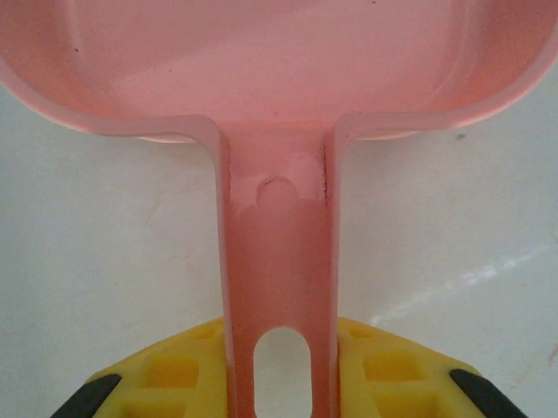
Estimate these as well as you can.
<question>Straight-line distance, pixel (225,259) to the flat pink plastic dustpan located at (261,52)? Give it in cm. No need to be exact.</question>
<answer>Around 7cm.</answer>
<question>Give me the range from the camera to the flat pink plastic dustpan located at (261,52). Give it in cm. No need to be exact.</question>
<answer>Around 11cm.</answer>
<question>How far does the camera sit from pixel (225,259)? Give it in cm. No need to be exact.</question>
<answer>Around 7cm.</answer>
